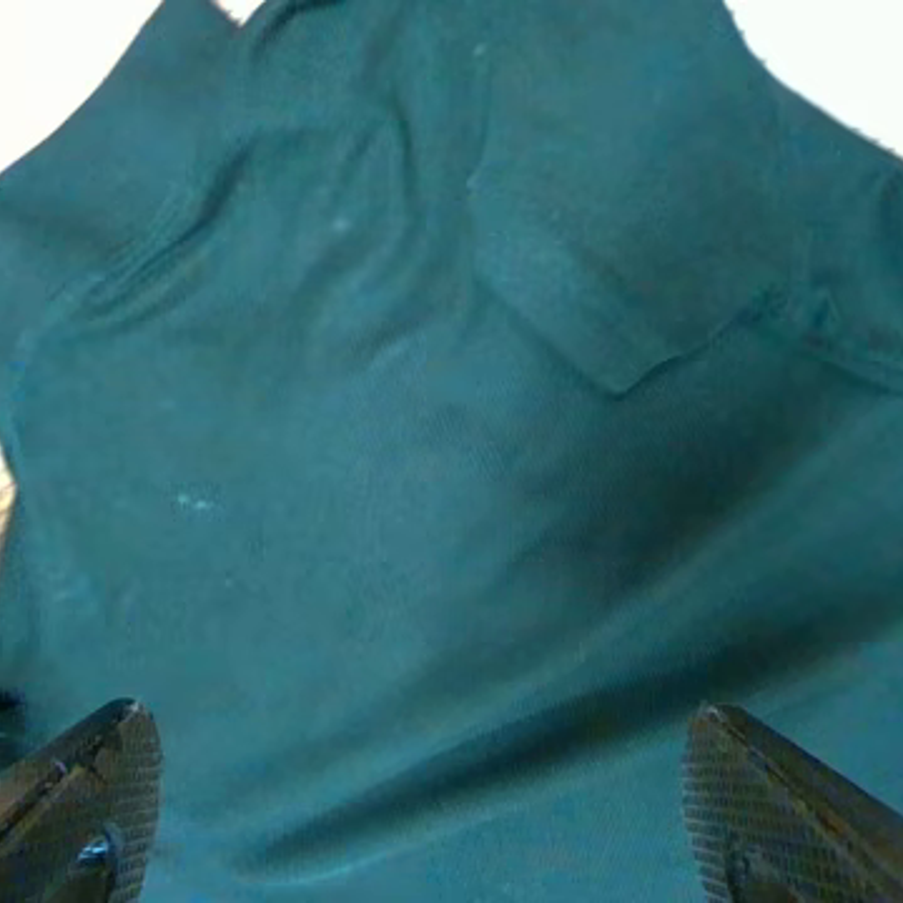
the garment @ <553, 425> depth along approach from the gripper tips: 18.2 cm
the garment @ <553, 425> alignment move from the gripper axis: 4.4 cm to the right, 3.6 cm down
